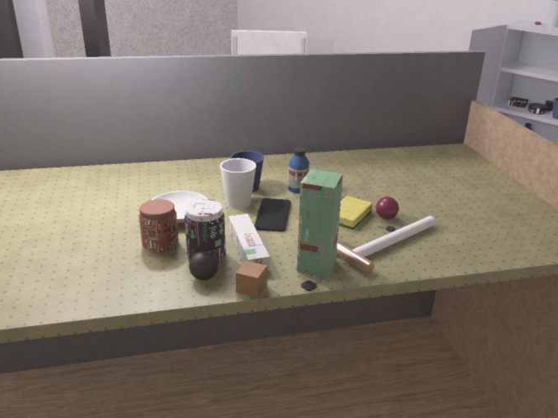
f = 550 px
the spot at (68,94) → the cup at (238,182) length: 0.57 metres
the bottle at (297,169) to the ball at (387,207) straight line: 0.26 metres
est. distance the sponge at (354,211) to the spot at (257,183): 0.29 metres
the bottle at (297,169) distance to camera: 1.44 metres
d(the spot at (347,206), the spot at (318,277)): 0.29 metres
